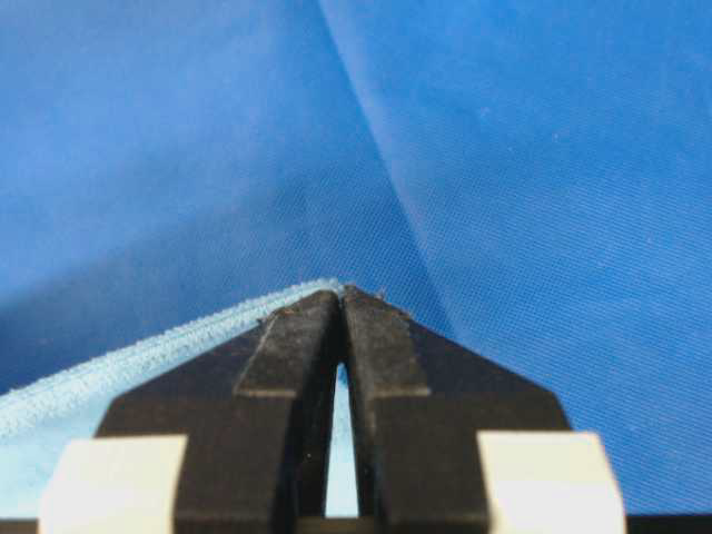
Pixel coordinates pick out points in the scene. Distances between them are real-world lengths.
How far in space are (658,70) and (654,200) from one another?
0.174ft

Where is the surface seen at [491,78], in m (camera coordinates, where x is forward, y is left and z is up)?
(0.276, -0.053, 0.076)

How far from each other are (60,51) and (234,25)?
66mm

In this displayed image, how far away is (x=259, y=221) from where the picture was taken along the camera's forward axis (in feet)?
0.854

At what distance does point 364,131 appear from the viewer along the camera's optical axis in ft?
0.886

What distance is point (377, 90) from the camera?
27.4cm

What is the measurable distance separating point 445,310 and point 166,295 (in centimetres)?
9.8

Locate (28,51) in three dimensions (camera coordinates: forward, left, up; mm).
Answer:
(273, 122, 86)

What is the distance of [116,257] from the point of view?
0.839 feet

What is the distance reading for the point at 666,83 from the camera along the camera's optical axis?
27.5cm

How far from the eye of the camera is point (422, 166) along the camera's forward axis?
26.7 centimetres

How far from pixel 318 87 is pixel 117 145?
3.05 inches

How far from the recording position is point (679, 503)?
237mm

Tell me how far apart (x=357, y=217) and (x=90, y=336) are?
102 mm

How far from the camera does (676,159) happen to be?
0.268m

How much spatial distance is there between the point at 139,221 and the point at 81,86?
2.32 inches

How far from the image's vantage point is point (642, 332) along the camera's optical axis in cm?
25.2

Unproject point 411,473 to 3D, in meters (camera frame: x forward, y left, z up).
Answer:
(0.074, -0.006, -0.020)
